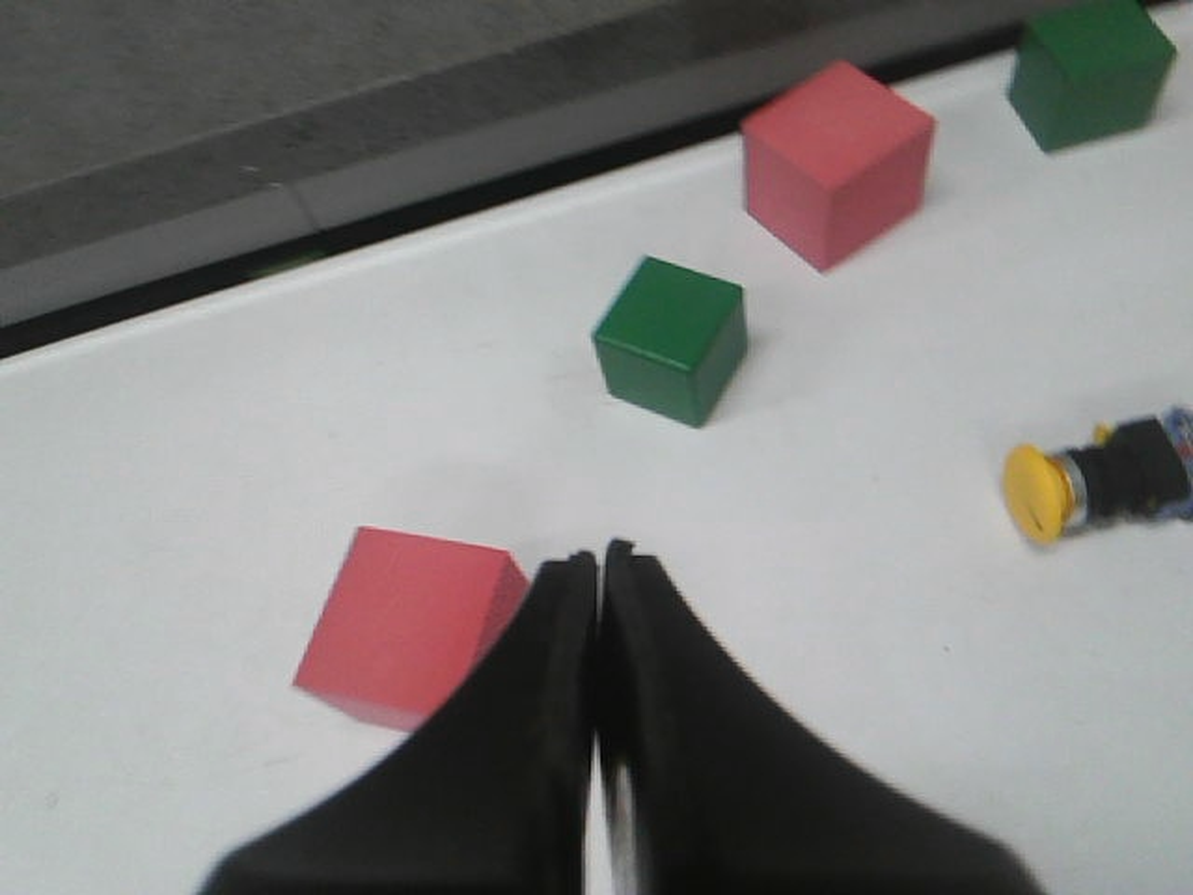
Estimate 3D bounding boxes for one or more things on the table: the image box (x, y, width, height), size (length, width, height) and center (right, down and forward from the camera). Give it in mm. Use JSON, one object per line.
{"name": "green cube", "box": [593, 257, 154, 170], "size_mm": [50, 50, 49], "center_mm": [35, -41, 392]}
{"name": "red cube", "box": [742, 62, 194, 208], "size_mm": [63, 59, 59], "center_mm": [108, -122, 413]}

